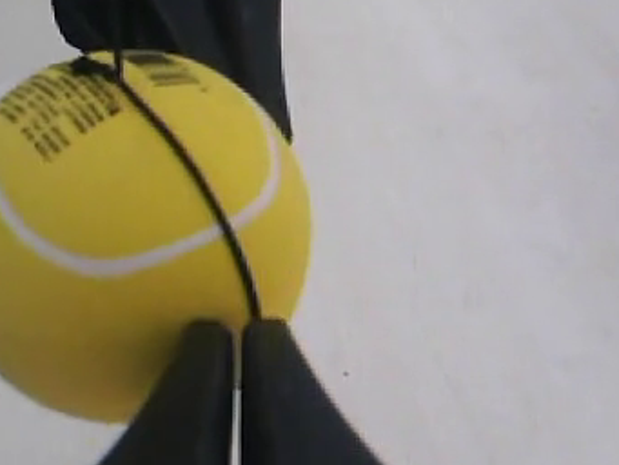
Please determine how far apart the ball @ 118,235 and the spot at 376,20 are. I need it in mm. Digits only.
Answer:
492
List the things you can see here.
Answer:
A yellow ball with a white line, a thin black cord, a dark object at the top, dark gripper fingers and a pale surface.
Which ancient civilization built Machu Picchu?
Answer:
The Inca
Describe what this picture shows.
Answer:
A yellow ball with a curved white line and dark printed markings is seen close up against a pale surface, with a thin black cord across it and dark gripper fingers at the bottom edge.
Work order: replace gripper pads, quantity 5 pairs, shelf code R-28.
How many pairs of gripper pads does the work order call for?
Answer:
The work order calls for 5 pairs of gripper pads.
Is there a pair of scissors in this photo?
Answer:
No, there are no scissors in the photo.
